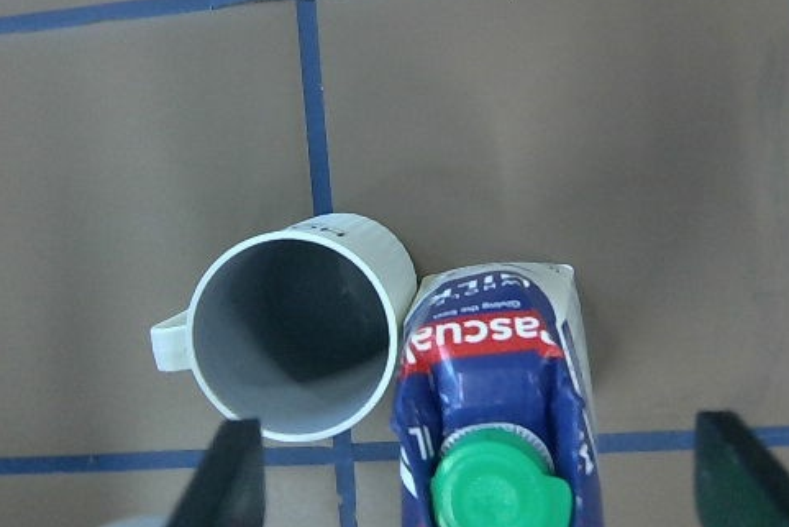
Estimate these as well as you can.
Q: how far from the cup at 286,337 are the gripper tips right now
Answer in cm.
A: Approximately 23.7 centimeters.
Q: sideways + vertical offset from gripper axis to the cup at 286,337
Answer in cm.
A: Left: 7.9 centimeters, then down: 5.0 centimeters.
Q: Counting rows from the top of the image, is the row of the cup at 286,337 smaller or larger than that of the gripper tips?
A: Smaller.
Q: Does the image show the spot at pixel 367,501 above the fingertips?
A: No.
